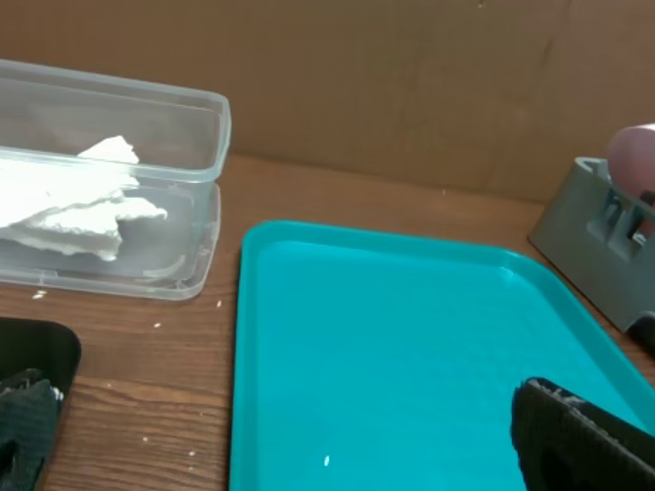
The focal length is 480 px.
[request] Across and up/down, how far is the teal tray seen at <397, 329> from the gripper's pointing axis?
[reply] Right 8.5 cm and down 16.3 cm.
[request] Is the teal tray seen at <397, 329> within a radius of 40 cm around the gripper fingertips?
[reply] Yes.
